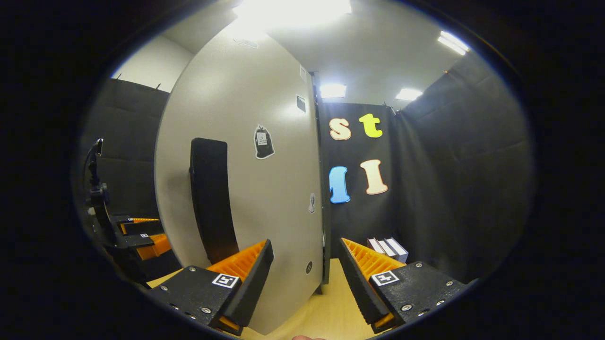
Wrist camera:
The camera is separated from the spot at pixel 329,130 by 1.302 metres.
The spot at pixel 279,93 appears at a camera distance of 0.251 metres.
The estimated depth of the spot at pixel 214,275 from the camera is 0.061 metres.
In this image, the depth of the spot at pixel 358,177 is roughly 1.039 metres.
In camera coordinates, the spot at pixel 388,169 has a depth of 1.041 metres.
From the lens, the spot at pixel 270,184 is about 0.214 metres away.
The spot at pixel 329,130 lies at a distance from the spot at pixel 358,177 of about 0.564 metres.
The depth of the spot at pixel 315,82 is 0.440 metres.
